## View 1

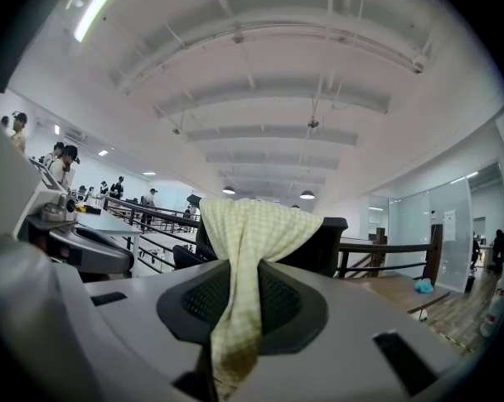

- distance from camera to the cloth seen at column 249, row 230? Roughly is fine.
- 0.1 meters
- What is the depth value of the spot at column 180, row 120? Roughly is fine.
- 3.0 meters
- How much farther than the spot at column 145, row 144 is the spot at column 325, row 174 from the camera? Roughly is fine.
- 1.6 meters
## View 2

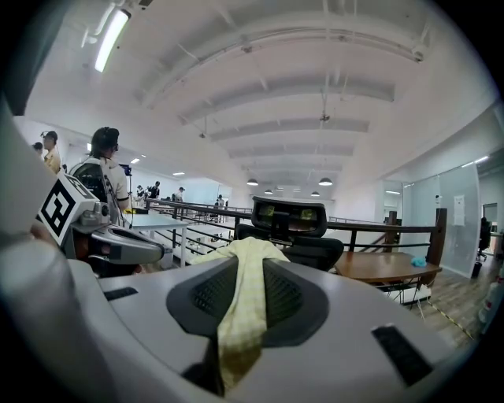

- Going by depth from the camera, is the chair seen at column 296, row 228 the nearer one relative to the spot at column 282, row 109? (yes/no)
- yes
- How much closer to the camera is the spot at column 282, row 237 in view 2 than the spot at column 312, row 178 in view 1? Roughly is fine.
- 4.6 meters
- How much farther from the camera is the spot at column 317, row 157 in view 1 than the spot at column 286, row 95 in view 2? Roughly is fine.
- 1.8 meters
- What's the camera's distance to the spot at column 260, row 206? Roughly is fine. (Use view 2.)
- 0.6 meters
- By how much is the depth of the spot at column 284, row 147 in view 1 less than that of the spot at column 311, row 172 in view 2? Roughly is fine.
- 1.5 meters
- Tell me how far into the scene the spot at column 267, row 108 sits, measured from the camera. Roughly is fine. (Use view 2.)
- 2.7 meters
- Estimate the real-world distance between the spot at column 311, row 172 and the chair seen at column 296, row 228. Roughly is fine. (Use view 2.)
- 5.7 meters
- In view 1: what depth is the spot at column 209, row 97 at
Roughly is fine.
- 2.3 meters
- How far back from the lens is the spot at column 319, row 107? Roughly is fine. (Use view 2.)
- 2.3 meters
